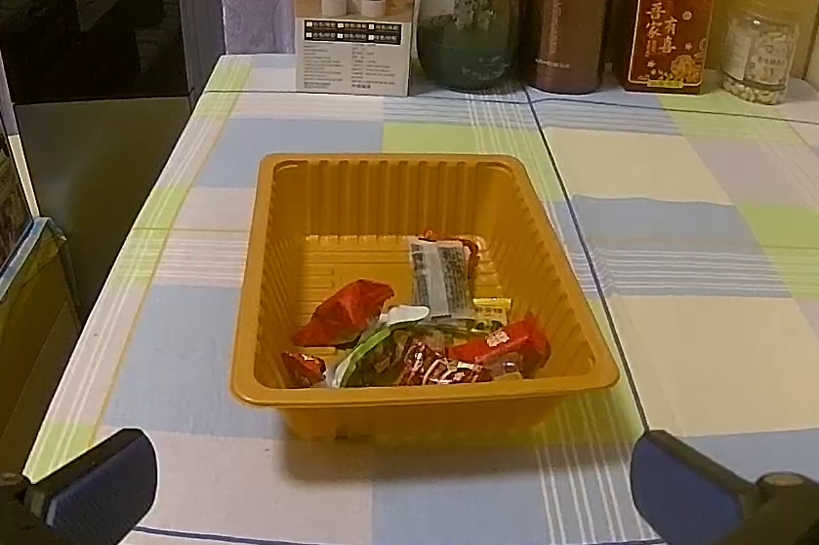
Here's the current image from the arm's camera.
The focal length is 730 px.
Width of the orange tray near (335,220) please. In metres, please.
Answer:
My estimate is 0.213 metres.
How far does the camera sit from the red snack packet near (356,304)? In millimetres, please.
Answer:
About 471 millimetres.
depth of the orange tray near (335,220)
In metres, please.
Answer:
That's 0.595 metres.
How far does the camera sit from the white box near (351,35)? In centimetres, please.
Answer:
I'd say 79.2 centimetres.
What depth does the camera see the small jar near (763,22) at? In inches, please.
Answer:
It's 32.1 inches away.
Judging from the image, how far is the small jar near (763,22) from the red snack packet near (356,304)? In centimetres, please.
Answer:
My estimate is 69.1 centimetres.
